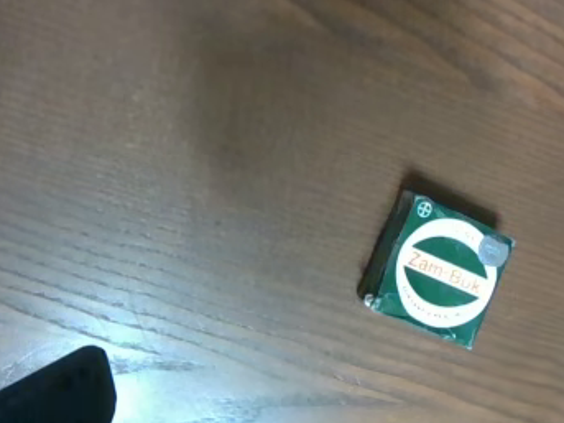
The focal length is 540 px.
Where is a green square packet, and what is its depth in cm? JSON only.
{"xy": [443, 254], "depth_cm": 27.0}
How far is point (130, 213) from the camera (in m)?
0.251
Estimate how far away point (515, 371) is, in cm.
31.1
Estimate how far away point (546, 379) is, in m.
0.317
